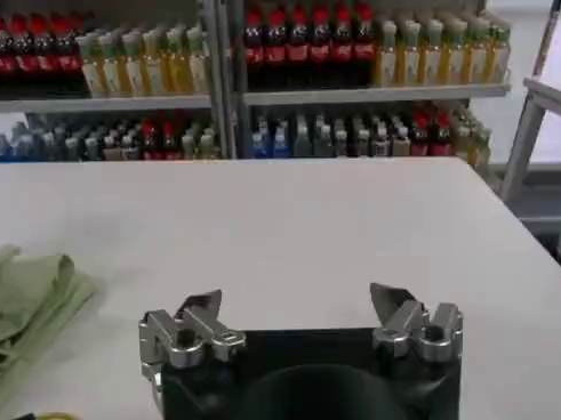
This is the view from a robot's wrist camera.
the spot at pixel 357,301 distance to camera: 0.35 meters
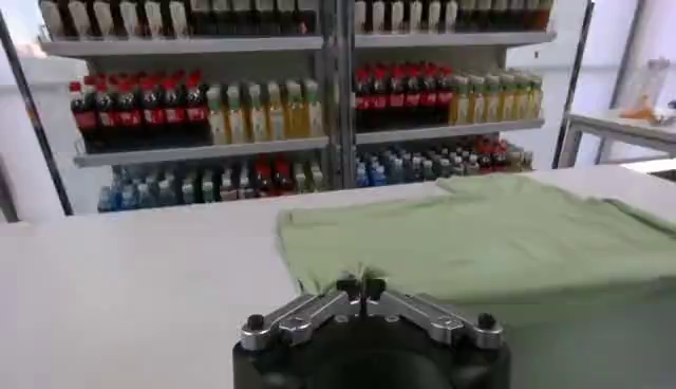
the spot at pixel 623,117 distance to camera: 1.30 meters
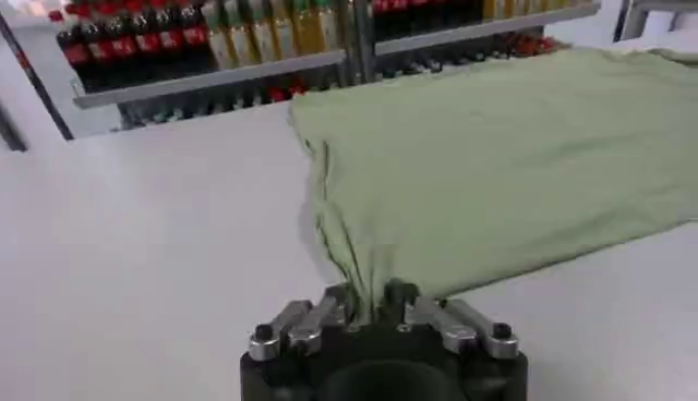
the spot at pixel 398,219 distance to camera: 0.30 meters
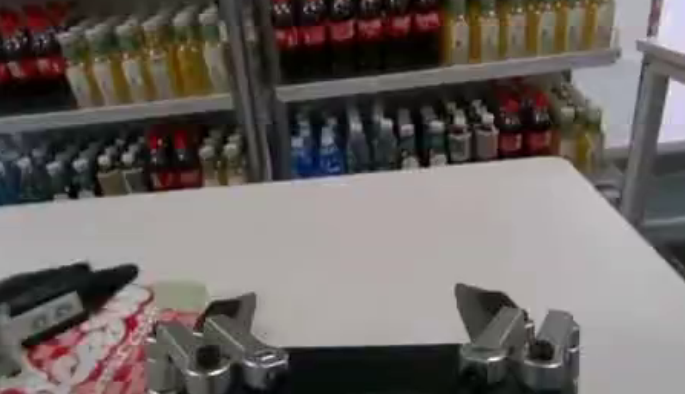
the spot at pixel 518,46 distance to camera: 1.28 meters
